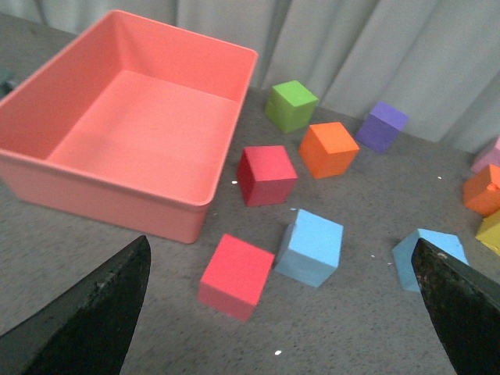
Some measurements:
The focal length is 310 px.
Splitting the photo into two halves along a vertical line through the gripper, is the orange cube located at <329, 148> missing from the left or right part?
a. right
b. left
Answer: b
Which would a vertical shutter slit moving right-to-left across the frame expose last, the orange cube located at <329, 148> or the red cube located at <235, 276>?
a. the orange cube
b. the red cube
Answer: b
